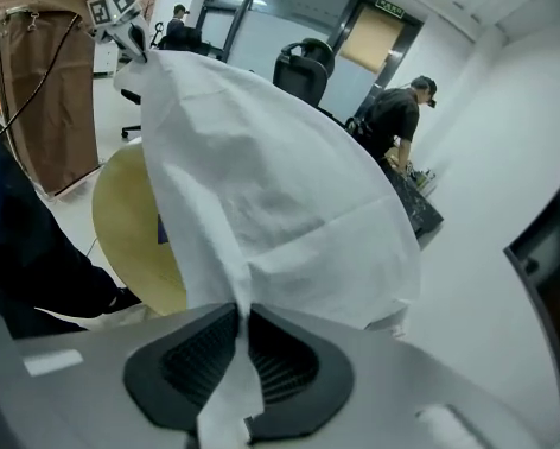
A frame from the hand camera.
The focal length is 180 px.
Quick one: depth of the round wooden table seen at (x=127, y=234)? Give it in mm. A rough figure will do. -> 197 mm
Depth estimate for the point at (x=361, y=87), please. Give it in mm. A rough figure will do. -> 2043 mm
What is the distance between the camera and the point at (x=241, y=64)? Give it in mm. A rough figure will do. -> 2343 mm
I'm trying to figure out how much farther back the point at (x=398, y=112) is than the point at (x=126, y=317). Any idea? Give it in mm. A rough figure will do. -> 510 mm
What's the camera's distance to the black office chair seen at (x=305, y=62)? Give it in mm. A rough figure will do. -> 574 mm
